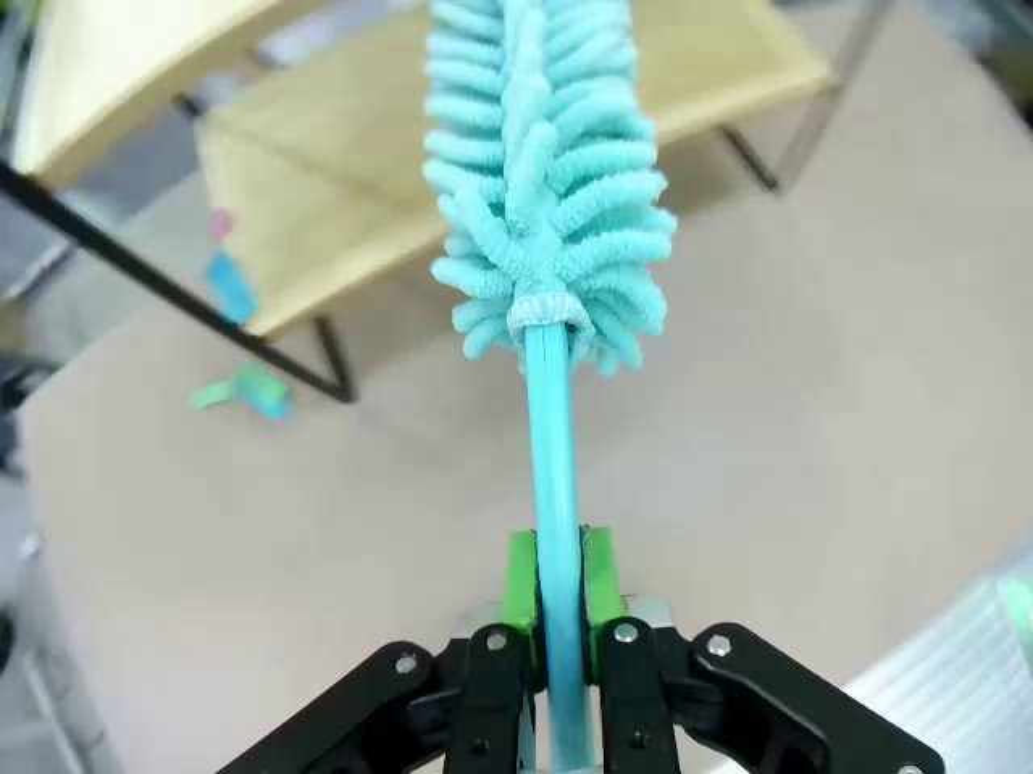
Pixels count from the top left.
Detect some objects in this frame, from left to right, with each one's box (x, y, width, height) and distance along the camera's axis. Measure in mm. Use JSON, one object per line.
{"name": "wooden shelf", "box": [15, 0, 311, 187], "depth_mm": 136}
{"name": "green sticky note", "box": [190, 381, 46, 29], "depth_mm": 472}
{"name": "wooden shelf", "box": [199, 0, 632, 335], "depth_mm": 326}
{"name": "blue sticky note", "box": [205, 250, 53, 74], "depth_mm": 309}
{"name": "pink sticky note", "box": [210, 208, 24, 35], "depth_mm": 324}

